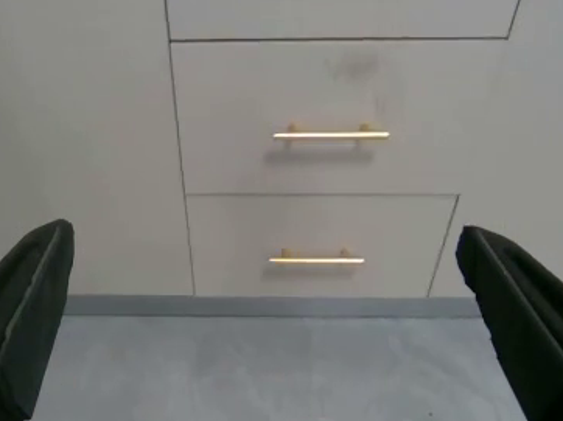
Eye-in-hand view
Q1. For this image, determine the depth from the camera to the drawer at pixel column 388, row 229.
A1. That's 30.1 inches.

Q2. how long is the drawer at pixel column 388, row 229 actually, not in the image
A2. 15.2 inches, roughly.

